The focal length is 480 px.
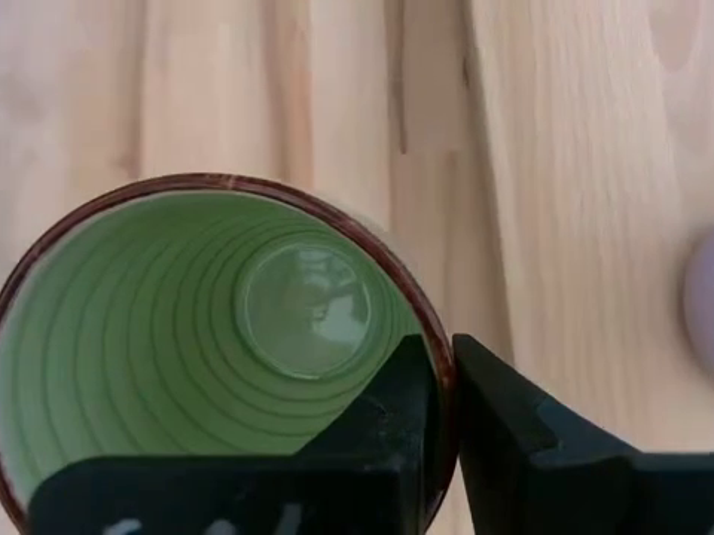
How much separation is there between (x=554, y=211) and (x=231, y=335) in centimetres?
15.5

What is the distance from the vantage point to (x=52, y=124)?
0.283 m

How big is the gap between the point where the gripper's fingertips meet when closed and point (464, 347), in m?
0.012

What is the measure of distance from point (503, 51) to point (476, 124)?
4.8 centimetres

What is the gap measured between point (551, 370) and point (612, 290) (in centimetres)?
4.8

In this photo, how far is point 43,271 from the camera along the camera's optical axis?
10.1 cm

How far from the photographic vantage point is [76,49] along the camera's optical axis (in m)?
0.289

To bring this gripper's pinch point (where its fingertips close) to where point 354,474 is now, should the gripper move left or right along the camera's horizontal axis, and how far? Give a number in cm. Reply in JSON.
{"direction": "left", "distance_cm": 2.0}

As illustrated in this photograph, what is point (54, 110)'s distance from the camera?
28.4 cm

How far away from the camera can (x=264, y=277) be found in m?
0.182

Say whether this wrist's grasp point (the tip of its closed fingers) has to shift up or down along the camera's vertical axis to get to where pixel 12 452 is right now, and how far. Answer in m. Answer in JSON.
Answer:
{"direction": "down", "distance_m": 0.019}

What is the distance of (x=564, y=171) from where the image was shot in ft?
0.738

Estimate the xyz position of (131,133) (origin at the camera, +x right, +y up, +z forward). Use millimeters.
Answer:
(-126, 76, 281)

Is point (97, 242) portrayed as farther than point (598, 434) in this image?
Yes

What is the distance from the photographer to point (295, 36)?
28.8 cm

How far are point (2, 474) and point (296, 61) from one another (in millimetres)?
248

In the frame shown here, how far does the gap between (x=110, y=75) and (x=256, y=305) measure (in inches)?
7.61

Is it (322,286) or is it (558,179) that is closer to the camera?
(322,286)

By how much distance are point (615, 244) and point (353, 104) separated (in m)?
0.162

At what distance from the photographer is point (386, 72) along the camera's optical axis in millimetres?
283

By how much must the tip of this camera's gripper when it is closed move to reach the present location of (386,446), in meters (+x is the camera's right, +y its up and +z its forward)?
(-0.016, -0.003, -0.049)

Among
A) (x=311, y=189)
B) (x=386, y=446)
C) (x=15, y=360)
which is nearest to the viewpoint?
(x=386, y=446)

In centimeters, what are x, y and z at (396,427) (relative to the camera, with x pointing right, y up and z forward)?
(0.5, -2.1, 6.4)

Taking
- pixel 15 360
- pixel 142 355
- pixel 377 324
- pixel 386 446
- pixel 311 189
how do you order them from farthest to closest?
pixel 311 189 > pixel 377 324 > pixel 142 355 > pixel 15 360 > pixel 386 446

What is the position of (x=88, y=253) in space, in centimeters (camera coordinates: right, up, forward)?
(-5.7, 0.3, 10.7)

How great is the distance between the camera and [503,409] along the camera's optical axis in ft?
0.226

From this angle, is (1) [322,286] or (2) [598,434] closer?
(2) [598,434]
